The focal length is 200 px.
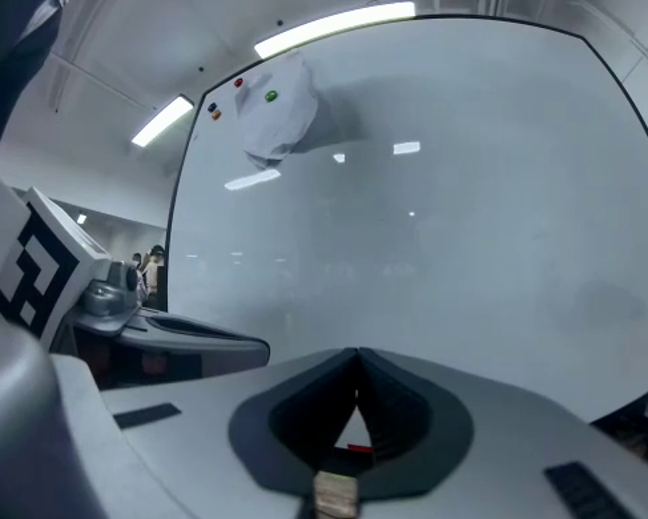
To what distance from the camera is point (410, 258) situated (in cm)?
24.5

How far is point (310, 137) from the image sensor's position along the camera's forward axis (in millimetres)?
327

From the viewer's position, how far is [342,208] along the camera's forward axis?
289 millimetres

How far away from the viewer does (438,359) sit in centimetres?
21.8

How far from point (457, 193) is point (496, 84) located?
9.84 inches

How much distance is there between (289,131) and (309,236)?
0.20m

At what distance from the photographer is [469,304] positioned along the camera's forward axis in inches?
8.26

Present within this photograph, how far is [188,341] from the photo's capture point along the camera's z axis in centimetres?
10.5

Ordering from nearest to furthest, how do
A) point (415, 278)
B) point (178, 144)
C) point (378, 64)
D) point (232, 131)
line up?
point (415, 278)
point (378, 64)
point (232, 131)
point (178, 144)

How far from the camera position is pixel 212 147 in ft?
1.46

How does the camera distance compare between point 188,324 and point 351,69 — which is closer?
point 188,324

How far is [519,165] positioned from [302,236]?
346mm

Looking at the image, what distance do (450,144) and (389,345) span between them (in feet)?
0.99

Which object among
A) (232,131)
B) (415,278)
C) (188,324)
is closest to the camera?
(188,324)

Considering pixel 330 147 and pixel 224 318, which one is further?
pixel 224 318

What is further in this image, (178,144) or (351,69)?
(178,144)

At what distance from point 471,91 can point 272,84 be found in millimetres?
435

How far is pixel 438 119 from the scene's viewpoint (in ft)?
0.79

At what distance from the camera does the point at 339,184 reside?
29.5 centimetres

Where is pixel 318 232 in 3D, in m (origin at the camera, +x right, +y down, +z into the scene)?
(-0.008, -0.041, 0.301)

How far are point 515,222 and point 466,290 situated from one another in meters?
0.12

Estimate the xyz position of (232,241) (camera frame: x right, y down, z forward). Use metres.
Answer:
(-0.175, -0.033, 0.372)

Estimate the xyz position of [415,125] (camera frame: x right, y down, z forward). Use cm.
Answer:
(13.8, -21.0, 25.5)
